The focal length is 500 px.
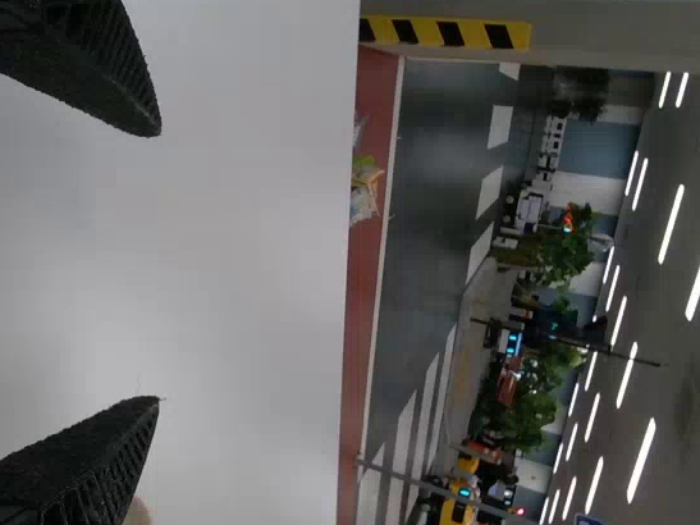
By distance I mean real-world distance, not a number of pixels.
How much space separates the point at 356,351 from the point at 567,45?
88.86 inches

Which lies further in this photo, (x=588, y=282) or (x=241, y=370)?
(x=588, y=282)

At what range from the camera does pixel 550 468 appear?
10.549 metres

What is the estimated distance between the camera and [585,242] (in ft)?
29.816

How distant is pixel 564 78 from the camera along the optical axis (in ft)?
38.137

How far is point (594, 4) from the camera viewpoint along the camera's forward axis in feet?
5.653

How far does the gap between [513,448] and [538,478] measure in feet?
2.775

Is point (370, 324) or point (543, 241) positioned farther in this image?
point (543, 241)

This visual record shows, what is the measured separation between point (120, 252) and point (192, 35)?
14.1 cm

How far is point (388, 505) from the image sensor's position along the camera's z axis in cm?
516.3

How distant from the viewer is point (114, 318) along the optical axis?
0.998 ft

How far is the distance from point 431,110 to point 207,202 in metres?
3.860

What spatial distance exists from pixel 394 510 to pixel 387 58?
15.506 feet

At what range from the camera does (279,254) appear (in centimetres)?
46.5

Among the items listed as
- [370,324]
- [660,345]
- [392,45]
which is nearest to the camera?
[392,45]

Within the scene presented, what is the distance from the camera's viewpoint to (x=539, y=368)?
37.207ft

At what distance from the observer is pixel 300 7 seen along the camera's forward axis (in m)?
0.412

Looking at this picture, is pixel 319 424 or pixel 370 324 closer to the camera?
pixel 319 424

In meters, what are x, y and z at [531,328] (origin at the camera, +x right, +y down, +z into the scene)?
(3.626, 1.316, 9.929)

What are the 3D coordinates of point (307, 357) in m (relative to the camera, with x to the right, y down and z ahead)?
(-0.047, 0.107, 0.567)

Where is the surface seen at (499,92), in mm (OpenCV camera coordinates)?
(1939, -2198, 6456)

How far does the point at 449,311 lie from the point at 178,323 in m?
6.077

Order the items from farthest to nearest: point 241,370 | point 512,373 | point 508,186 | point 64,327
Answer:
point 512,373
point 508,186
point 241,370
point 64,327
